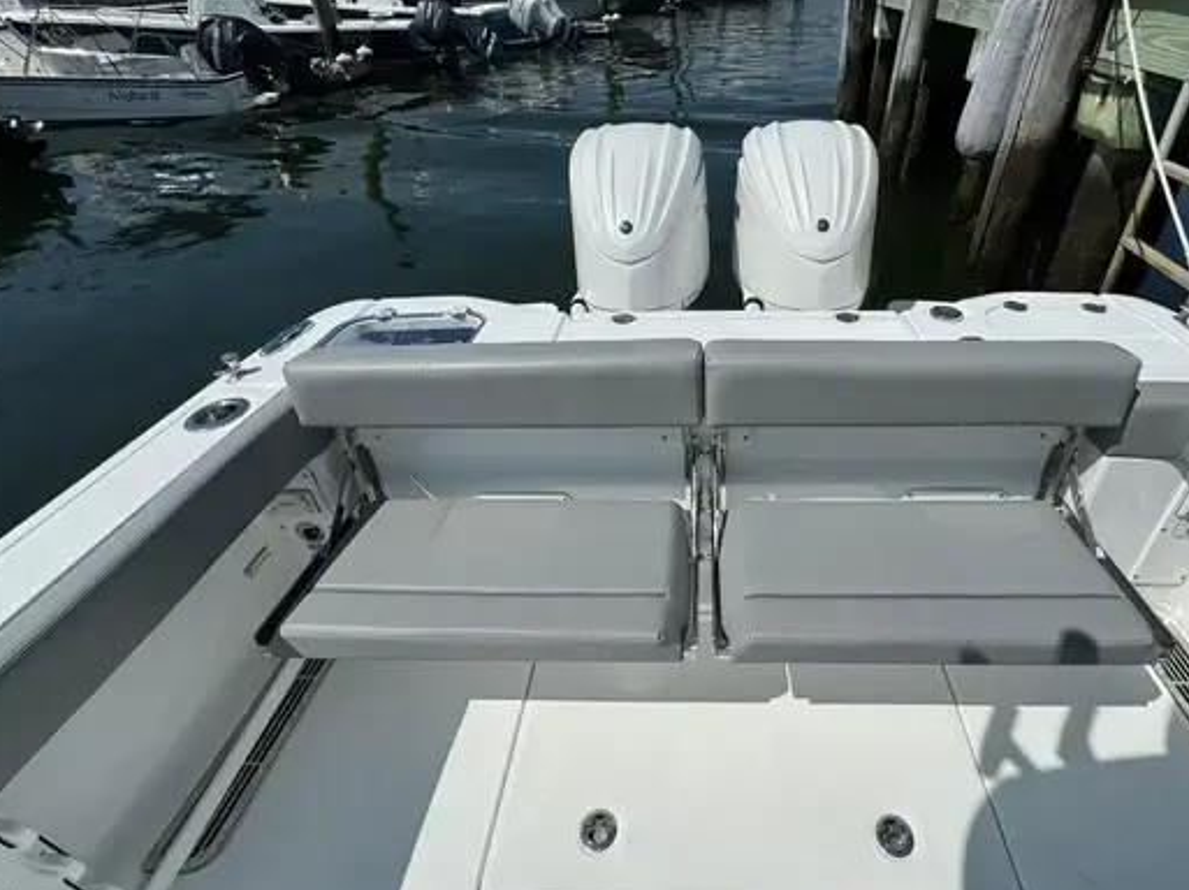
Figure out the length of the gray seat cushion at [918, 585]. (in centimeters) Just the number. 87
What's the z-distance of the white boat fender at [1002, 66] from the camera? (in centimeters) Just the number. 402
camera to the gray seat cushion at [918, 585] distance pls
(in centimeters) Just the number. 173
